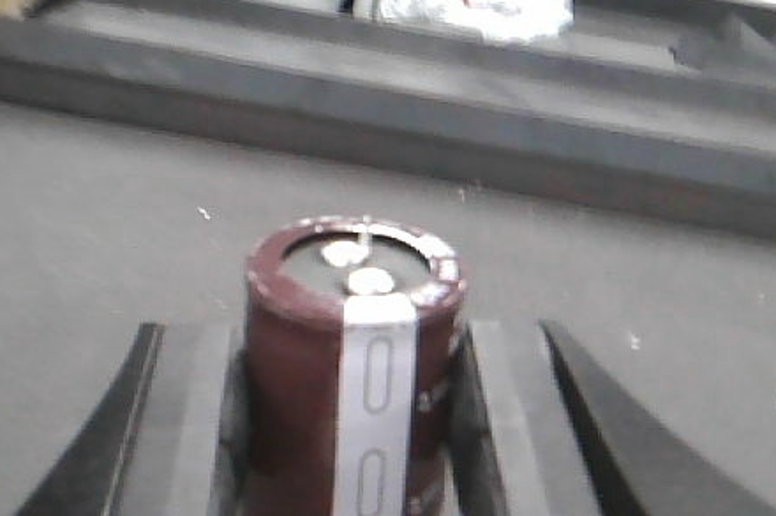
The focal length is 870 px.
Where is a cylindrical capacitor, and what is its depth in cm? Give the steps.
Position in the image: (355, 300)
Endpoints: (251, 399), (444, 402)
Span in pixels = √((444 − 251)² + (402 − 399)²) = 193 px
Actual span ≈ 2.7 cm
Depth = focal length × actual span ÷ span in pixels = 870 × 2.7 ÷ 193 = 12.2 cm
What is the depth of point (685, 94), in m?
0.950
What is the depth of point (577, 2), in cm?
167.7
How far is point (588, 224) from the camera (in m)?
0.701
